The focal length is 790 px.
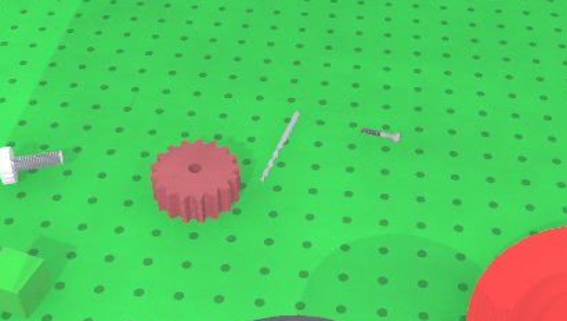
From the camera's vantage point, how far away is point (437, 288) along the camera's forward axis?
366mm

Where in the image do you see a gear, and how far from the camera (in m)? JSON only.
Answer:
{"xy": [195, 180], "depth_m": 0.395}

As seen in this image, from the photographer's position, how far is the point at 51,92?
0.475m

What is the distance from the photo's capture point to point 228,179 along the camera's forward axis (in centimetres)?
39.6

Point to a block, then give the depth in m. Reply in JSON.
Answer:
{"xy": [15, 282], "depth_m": 0.342}

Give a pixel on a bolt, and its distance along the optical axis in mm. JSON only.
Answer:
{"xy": [22, 163], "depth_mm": 413}

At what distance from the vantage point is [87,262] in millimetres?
378

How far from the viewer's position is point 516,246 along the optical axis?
0.366 metres

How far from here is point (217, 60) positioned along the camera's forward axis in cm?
50.0

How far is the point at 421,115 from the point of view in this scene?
0.460 metres

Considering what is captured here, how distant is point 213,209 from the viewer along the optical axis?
0.394 m

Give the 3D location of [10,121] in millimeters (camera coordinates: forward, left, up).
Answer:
(455, 156, 22)
